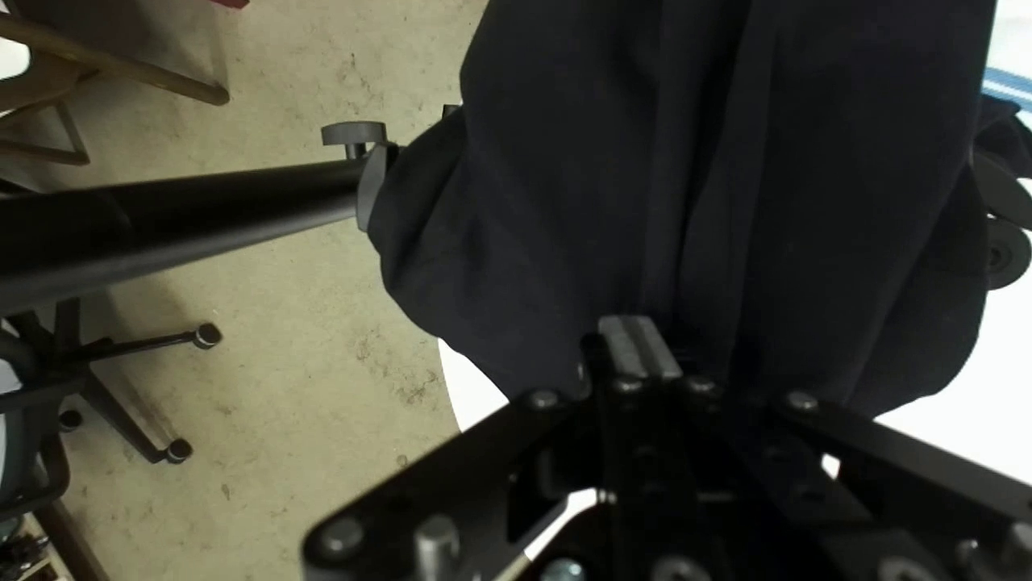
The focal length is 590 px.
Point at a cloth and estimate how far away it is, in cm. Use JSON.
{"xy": [617, 215], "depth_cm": 19.7}
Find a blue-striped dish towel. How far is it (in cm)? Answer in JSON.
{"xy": [1009, 71], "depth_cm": 34.3}
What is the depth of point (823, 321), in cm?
16.7
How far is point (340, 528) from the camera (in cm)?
8.5
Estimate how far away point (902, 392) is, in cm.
19.0
